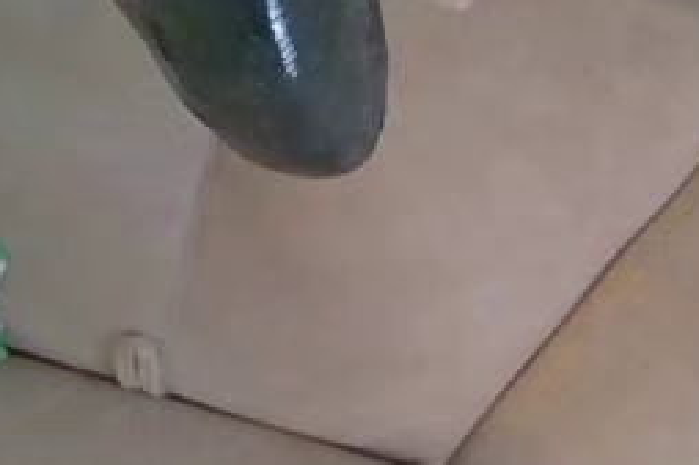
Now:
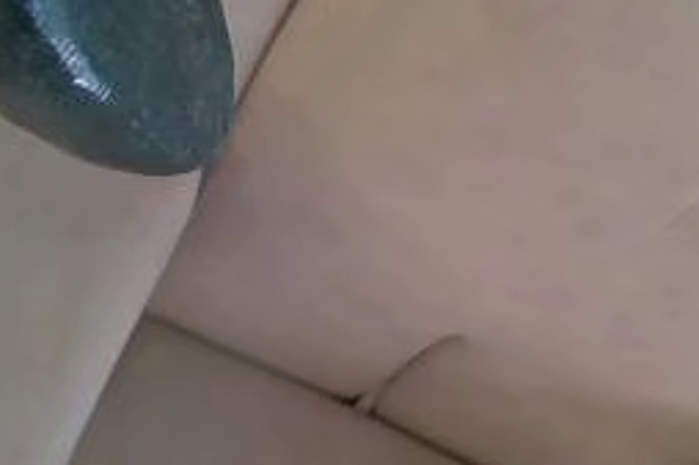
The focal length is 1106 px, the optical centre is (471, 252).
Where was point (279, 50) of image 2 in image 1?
[513, 397]
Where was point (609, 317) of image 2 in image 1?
out of view
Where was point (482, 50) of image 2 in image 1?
[694, 394]
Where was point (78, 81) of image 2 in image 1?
on the gripper
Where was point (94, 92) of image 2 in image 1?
on the gripper
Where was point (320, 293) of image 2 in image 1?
out of view
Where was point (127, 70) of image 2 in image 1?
on the gripper
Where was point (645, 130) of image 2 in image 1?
out of view
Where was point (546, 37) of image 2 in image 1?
out of view
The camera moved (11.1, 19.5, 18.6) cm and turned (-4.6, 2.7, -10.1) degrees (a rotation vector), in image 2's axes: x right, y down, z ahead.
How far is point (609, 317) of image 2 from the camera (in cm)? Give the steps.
Match in image 1: out of view, so can't triangulate
Estimated depth ≈ 90.8 cm
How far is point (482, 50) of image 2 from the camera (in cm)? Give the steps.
Match in image 1: (694, 394)
Lens distortion: small
With the camera's turn undone = (694, 394) rotated by (4.6, -2.7, 10.1) degrees = (619, 336)
Parallax in y = 336 - 50 = 286 px
Pixels from centre = 336 - 252 = 84 px
Depth = (focal length · move down - pixels from centre · move ahead) / parallax = (1106 · 19.5 - 84 · 18.6) / 286 = (21567 - 1562.4) / 286 = 20004.6 / 286 = 69.9 cm
